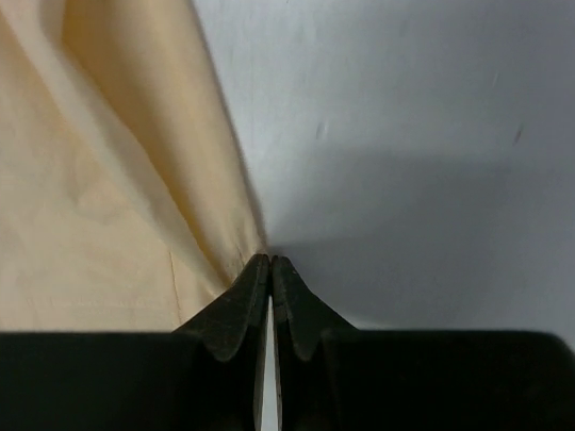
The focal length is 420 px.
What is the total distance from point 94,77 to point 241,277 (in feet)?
0.255

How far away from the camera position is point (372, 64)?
0.382ft

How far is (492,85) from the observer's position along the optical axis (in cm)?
11.2

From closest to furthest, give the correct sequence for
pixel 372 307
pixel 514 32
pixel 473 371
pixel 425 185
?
pixel 473 371, pixel 514 32, pixel 425 185, pixel 372 307

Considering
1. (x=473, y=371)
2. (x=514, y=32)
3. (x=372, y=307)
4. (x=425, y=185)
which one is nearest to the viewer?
(x=473, y=371)

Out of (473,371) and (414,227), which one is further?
(414,227)

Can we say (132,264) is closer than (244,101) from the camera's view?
No

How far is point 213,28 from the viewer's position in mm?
119

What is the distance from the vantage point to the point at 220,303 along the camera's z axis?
9.9cm

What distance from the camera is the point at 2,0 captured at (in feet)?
0.399

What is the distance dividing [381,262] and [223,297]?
60 millimetres

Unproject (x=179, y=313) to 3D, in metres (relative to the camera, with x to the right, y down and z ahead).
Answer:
(-0.041, 0.037, 0.160)

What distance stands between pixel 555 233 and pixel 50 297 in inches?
7.19

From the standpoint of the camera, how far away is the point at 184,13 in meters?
0.117

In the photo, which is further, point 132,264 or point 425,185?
point 132,264

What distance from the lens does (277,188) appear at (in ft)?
0.453

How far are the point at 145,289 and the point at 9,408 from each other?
133 mm

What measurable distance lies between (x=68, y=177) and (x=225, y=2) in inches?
3.22

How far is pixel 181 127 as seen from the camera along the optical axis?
0.130 metres

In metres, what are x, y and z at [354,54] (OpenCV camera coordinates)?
(0.019, -0.045, 0.116)

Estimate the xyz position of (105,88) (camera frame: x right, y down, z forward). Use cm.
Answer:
(-5.7, -4.0, 12.8)

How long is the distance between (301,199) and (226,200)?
25 mm

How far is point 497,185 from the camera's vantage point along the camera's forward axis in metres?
0.122
